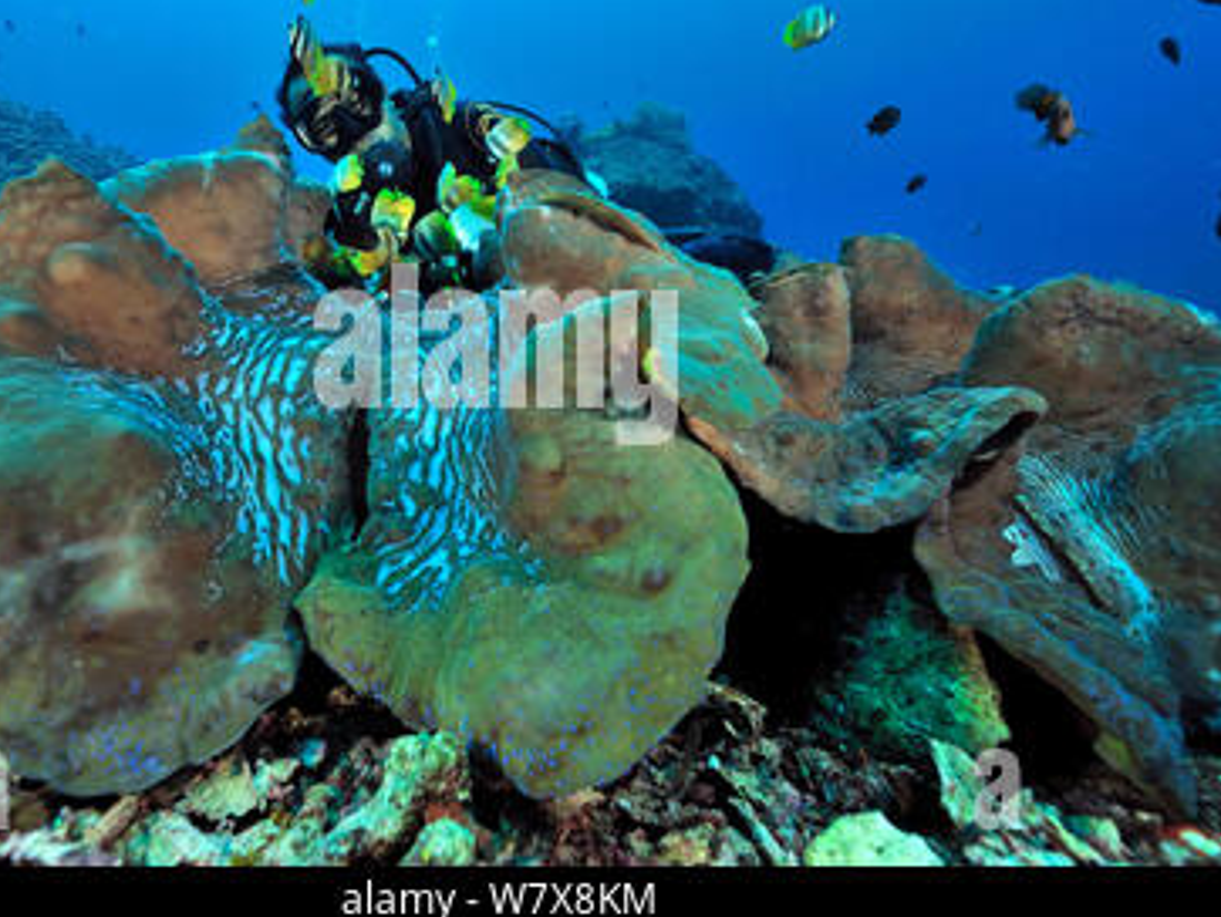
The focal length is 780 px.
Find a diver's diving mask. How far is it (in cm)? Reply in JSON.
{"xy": [338, 112], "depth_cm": 134.1}
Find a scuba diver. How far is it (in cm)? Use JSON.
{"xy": [406, 163], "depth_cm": 145.3}
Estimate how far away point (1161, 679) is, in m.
0.59
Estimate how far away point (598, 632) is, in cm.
59.8
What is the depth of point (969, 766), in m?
0.62
